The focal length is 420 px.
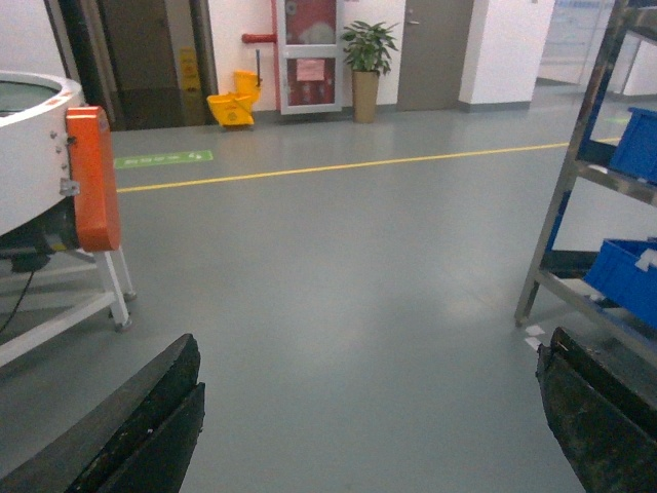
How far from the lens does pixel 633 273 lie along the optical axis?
1.302 m

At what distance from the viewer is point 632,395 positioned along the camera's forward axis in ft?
0.243

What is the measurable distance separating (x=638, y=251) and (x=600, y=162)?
0.397 meters

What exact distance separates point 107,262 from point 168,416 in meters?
1.554

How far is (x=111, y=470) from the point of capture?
2.64 inches

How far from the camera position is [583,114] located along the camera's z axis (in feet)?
4.047

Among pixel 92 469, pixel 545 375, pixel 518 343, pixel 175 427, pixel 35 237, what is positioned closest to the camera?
pixel 92 469

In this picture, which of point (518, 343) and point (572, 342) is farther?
point (518, 343)

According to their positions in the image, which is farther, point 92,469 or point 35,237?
point 35,237

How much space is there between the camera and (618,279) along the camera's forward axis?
134.6 cm

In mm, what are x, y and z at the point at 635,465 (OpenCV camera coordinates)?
(54, 38, 74)

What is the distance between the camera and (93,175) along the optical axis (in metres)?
1.210

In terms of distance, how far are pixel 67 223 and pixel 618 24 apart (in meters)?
1.638

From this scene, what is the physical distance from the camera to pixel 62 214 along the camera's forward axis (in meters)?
1.191

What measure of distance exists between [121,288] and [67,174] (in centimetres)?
64.0

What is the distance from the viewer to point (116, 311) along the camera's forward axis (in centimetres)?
154.1

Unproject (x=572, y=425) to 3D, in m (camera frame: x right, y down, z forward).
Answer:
(0.052, 0.037, 0.091)
